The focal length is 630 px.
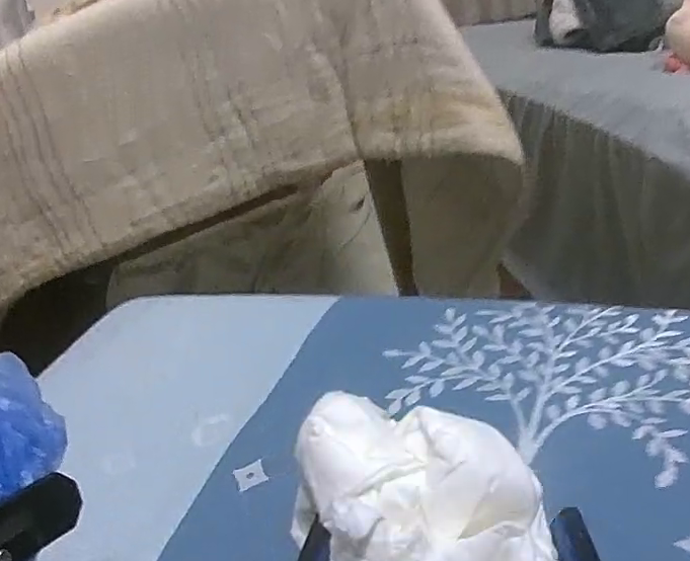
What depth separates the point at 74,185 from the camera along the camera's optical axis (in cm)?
64.6

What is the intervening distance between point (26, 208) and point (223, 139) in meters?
0.24

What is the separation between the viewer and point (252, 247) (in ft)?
6.39

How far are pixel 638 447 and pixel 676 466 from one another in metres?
0.02

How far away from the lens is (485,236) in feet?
2.30

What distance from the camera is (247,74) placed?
632 mm

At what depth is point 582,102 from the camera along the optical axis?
1021 mm

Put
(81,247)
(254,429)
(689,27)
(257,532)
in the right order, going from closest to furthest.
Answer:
(257,532) → (254,429) → (81,247) → (689,27)

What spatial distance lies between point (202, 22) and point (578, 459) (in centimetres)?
55.1

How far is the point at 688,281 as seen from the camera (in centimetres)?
76.5

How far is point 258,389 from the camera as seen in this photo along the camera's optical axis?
0.40 metres

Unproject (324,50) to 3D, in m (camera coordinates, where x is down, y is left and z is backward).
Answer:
(-0.247, 0.028, -0.638)

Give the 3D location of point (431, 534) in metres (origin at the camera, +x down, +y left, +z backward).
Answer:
(0.042, -0.014, -0.096)

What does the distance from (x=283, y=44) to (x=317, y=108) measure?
0.271 feet

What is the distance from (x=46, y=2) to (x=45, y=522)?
104.15 inches

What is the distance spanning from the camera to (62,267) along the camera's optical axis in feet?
2.23

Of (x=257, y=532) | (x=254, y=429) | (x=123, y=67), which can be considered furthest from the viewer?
(x=123, y=67)

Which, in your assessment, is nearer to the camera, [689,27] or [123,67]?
[123,67]

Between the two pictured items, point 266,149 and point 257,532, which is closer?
point 257,532

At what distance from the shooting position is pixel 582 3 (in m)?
1.46

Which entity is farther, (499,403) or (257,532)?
(499,403)

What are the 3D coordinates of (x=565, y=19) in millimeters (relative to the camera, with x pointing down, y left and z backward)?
(-719, -558, -1495)

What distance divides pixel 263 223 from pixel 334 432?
202.3 centimetres
